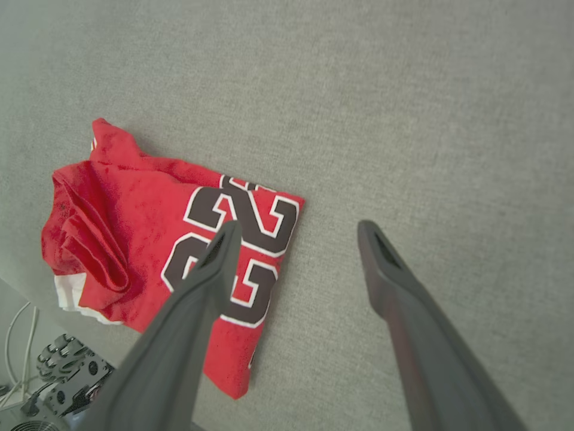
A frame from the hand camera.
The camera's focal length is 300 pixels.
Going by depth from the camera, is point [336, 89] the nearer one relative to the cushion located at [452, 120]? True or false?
false
